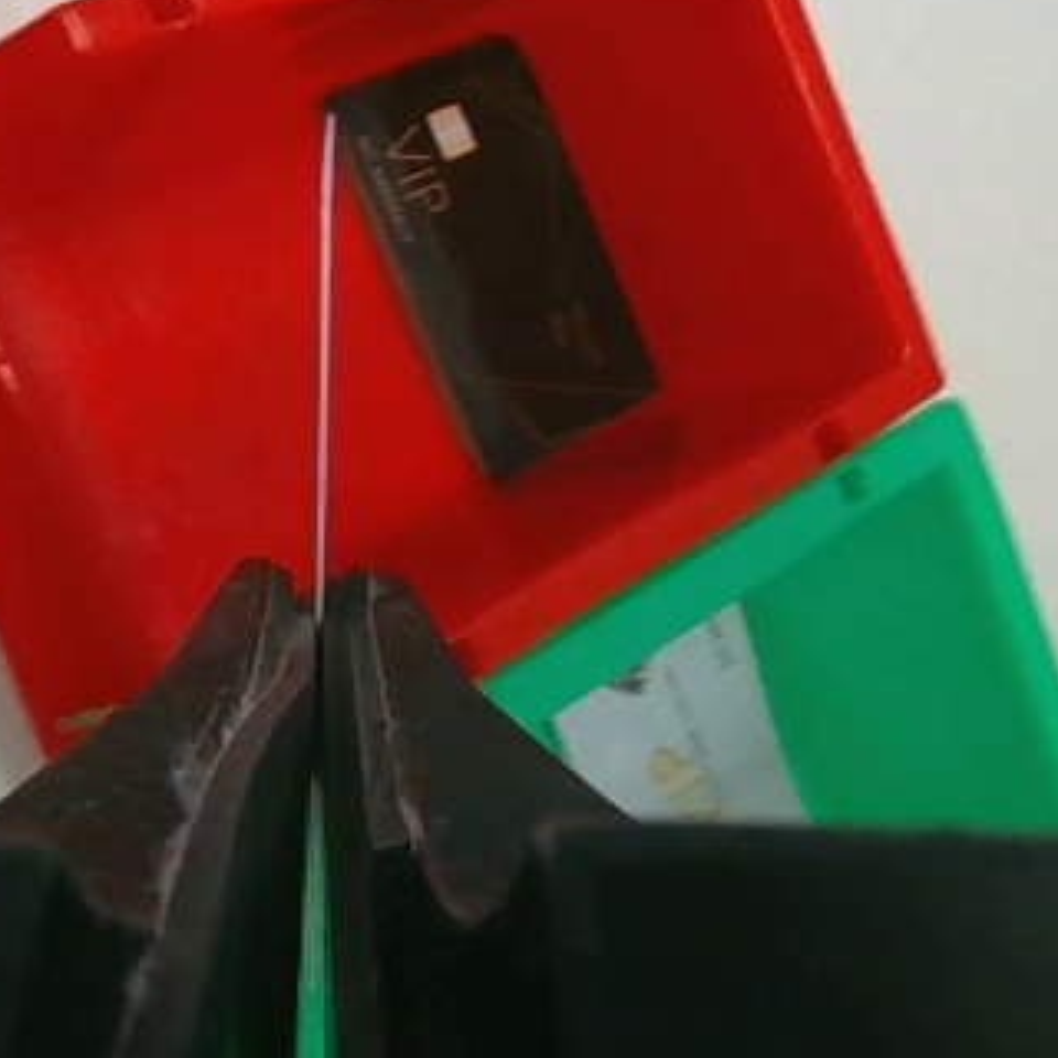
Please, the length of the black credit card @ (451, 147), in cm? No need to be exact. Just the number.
9
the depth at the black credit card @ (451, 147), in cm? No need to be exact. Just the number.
31
